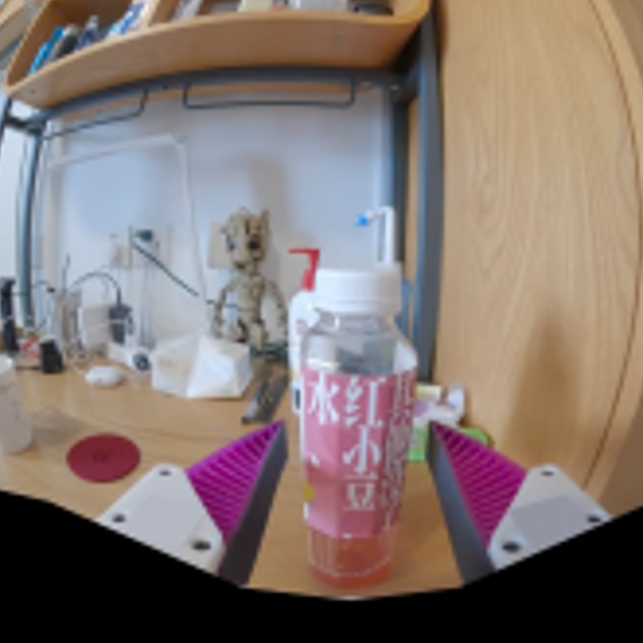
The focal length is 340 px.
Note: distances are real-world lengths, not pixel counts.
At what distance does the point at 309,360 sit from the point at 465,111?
14.66 inches

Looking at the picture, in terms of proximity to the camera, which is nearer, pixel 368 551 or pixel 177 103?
pixel 368 551

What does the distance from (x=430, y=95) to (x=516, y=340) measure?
348 mm

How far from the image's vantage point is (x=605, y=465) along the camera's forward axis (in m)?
0.150

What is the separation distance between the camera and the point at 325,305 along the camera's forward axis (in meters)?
0.141

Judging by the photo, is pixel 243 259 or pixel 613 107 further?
pixel 243 259

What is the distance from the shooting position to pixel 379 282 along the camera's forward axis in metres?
0.136

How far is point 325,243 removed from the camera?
624mm

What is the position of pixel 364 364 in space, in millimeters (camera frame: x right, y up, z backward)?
(16, -17, -130)

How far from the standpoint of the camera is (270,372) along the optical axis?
536 millimetres

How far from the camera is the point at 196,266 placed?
1.814 feet

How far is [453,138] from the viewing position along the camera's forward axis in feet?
1.200

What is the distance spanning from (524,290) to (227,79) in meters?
0.533

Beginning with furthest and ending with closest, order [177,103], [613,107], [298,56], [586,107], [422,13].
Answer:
[177,103], [298,56], [422,13], [586,107], [613,107]

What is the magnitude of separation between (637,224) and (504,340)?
0.182 metres

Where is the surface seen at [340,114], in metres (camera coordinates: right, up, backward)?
(0.031, 0.396, -0.571)

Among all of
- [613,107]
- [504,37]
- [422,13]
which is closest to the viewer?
[613,107]

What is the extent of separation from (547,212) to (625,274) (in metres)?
0.096

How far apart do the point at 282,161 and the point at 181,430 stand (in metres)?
0.490

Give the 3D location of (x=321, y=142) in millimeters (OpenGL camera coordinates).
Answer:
(-5, 336, -582)

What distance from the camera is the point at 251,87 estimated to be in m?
0.496

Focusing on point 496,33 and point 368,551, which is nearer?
point 368,551

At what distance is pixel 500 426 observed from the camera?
295 mm
